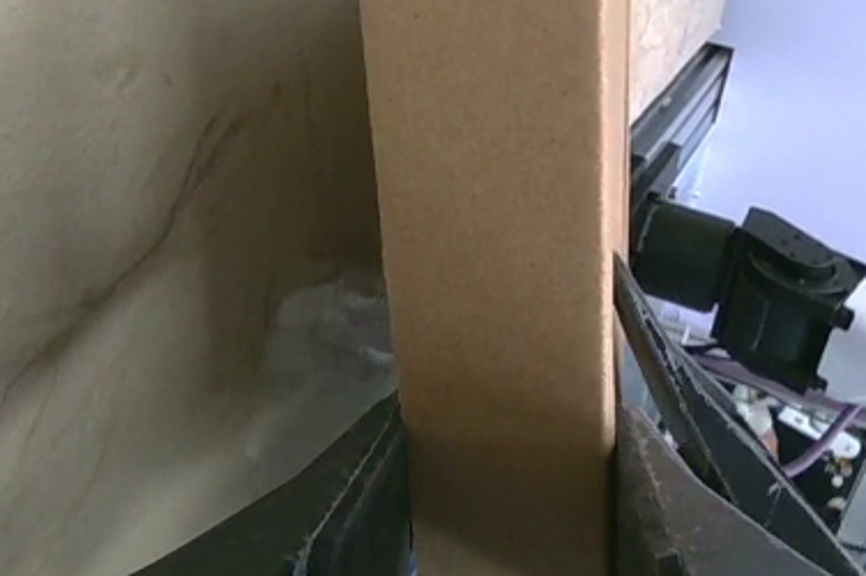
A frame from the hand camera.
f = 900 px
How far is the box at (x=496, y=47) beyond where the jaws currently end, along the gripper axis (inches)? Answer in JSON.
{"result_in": 0.4}
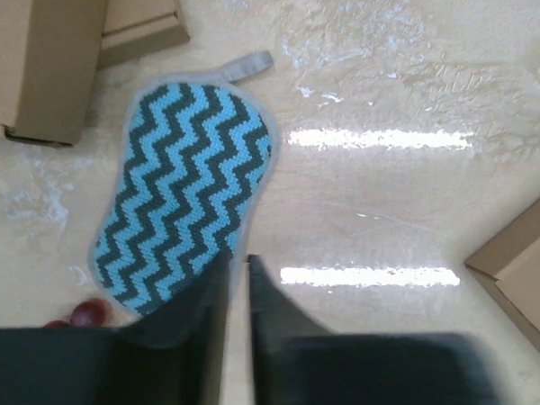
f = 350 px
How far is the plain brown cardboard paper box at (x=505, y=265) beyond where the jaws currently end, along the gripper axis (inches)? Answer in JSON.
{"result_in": 0.9}
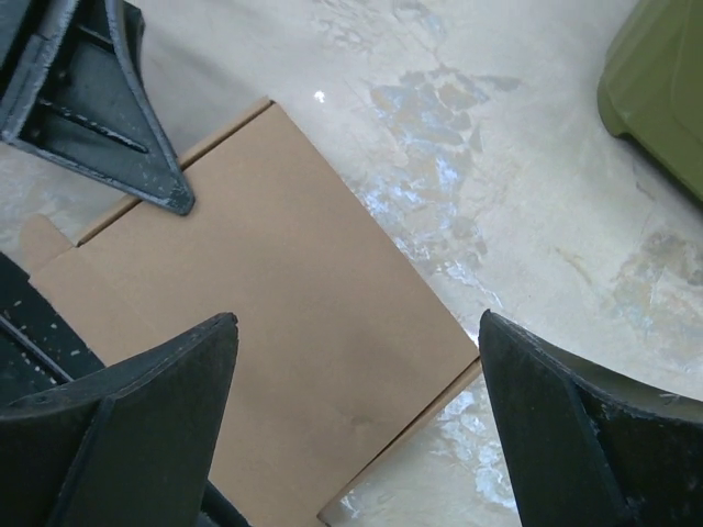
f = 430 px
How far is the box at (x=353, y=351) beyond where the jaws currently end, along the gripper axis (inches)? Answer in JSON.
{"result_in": 1.4}
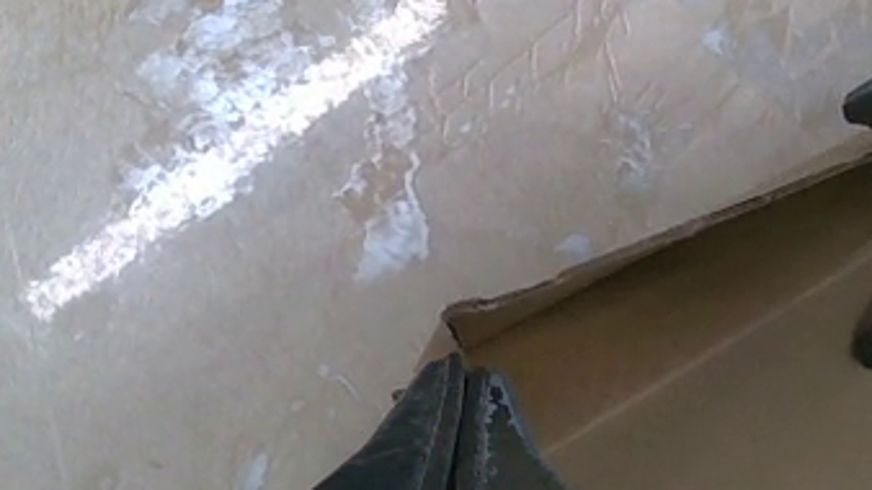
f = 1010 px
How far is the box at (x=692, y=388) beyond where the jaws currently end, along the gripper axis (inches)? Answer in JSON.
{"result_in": 0.3}
